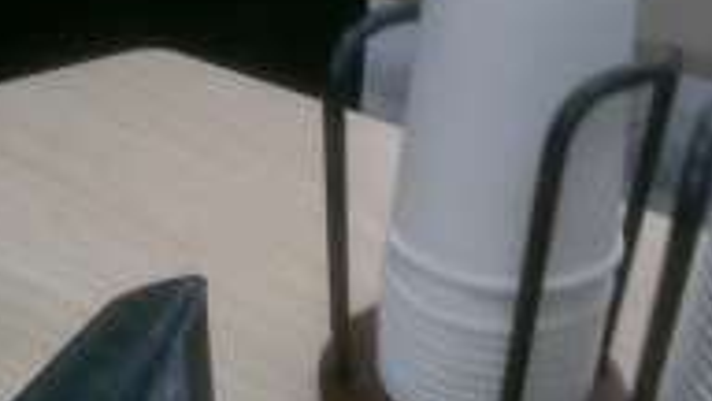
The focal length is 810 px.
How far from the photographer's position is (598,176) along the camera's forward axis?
0.212m

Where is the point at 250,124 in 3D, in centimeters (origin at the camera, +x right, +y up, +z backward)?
(-6.3, 4.5, -50.1)

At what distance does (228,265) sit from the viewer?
357 mm

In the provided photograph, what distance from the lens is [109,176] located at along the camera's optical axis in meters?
0.440

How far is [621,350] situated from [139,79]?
0.396 metres

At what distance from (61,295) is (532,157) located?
0.217 m

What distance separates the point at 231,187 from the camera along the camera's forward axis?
0.426 m

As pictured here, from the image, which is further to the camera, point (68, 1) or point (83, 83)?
point (68, 1)

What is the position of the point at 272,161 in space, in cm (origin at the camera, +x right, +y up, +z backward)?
(-4.5, 2.1, -45.3)

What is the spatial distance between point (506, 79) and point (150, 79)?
41.2 centimetres

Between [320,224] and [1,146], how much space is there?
0.688ft

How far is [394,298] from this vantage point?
10.06 inches

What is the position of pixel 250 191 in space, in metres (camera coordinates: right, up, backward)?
(-0.054, 0.004, -0.423)

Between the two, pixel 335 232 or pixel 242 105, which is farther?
pixel 242 105

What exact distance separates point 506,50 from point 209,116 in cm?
33.6

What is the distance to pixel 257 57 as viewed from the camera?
1516 mm

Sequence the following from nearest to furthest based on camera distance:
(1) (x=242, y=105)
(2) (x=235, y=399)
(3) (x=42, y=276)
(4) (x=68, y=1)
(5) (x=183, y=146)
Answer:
(2) (x=235, y=399) → (3) (x=42, y=276) → (5) (x=183, y=146) → (1) (x=242, y=105) → (4) (x=68, y=1)

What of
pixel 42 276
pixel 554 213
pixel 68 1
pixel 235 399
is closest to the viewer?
pixel 554 213

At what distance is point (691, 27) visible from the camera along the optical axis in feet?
4.981

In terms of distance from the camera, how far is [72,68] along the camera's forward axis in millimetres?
592

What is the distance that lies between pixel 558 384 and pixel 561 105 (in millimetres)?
92

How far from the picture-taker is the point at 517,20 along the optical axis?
20.0 cm

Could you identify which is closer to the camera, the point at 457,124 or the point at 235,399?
the point at 457,124
